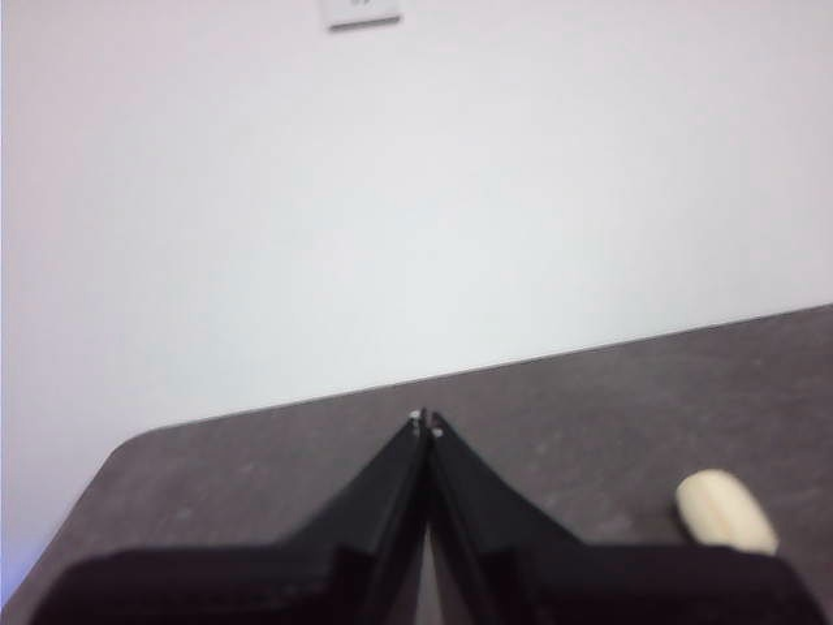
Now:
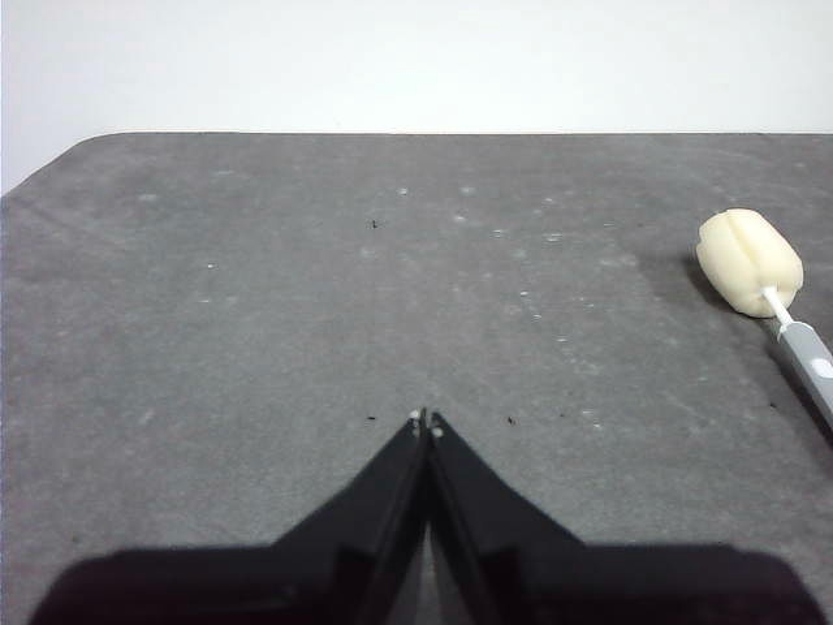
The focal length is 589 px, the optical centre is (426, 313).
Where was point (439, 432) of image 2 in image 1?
on the gripper
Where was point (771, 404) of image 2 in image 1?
out of view
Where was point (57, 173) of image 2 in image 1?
[97, 494]
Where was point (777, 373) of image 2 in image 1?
out of view
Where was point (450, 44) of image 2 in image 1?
[429, 308]
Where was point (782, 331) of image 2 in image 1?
hidden
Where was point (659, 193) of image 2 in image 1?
[637, 423]
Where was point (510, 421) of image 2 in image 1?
out of view
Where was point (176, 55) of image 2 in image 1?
[194, 358]
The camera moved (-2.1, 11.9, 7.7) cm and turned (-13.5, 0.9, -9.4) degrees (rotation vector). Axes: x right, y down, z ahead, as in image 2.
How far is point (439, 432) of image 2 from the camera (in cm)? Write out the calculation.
In image 1: it moves with the camera, so can't triangulate
Depth by eye ≈ 11.8 cm
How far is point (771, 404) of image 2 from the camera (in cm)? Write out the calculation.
In image 1: out of view, so can't triangulate
Depth by eye ≈ 32.4 cm
